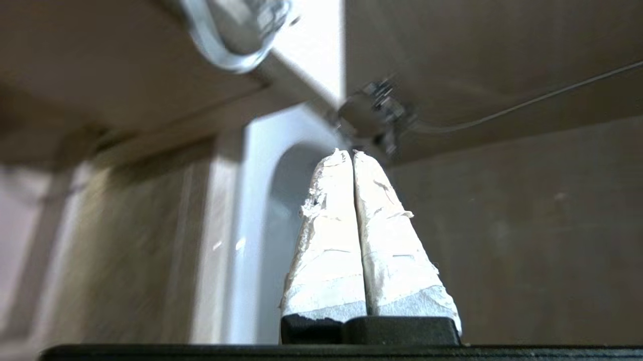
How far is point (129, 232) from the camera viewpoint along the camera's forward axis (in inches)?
24.81

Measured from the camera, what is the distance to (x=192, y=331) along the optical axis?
476 millimetres

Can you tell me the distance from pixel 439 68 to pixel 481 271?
2.107 feet

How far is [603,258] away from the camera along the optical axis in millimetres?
849

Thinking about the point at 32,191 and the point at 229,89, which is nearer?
the point at 229,89

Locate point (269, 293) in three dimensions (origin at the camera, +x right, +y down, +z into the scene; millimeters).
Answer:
(-95, 199, 580)

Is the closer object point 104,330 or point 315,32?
point 315,32

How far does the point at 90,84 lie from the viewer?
1.333ft

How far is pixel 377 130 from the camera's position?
92.4 centimetres

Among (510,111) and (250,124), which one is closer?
(250,124)

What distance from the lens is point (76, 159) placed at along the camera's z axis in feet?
1.843

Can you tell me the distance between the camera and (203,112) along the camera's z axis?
0.474 meters

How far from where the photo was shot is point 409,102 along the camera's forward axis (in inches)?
33.67

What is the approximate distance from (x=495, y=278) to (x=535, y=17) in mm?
725

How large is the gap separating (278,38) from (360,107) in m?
0.570

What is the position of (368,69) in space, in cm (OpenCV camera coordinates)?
(10.4, -25.7, 73.9)

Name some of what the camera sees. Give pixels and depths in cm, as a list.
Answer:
- blurred metal fitting [376, 118]: 88.8 cm

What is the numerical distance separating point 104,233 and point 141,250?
0.156 m
